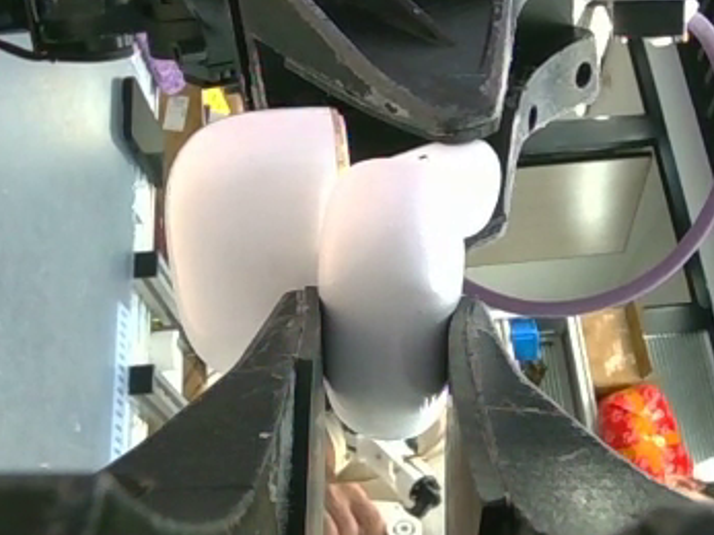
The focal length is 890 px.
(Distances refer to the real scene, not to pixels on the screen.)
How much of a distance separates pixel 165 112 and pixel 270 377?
1.057m

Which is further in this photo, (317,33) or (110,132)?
(110,132)

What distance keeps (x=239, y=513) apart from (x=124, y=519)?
0.028 meters

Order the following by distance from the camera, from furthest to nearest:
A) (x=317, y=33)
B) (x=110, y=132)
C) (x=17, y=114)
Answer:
(x=110, y=132)
(x=17, y=114)
(x=317, y=33)

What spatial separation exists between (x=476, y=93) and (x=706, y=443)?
4173 mm

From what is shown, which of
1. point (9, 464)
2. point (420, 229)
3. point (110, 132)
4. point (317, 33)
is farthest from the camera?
point (110, 132)

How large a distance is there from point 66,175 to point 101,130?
4.80 inches

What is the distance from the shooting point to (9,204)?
631mm

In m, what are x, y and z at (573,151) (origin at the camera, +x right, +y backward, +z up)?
(1.035, -4.202, 0.559)

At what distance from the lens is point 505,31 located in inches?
7.13

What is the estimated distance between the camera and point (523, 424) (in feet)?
0.300

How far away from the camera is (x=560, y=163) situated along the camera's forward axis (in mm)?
4197

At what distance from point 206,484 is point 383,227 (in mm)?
61

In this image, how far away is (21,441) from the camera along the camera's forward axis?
2.049 feet

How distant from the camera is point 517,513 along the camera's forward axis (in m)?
0.068

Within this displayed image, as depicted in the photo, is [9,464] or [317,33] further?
[9,464]

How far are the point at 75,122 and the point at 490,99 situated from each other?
692 millimetres

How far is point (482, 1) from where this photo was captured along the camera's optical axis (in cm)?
20.5

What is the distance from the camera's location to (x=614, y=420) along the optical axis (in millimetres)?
3294

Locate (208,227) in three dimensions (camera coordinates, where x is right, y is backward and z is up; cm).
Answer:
(-2.4, -14.5, 0.7)

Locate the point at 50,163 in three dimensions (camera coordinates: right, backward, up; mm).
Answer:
(-246, -717, 84)

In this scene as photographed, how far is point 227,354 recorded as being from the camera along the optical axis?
0.485 feet
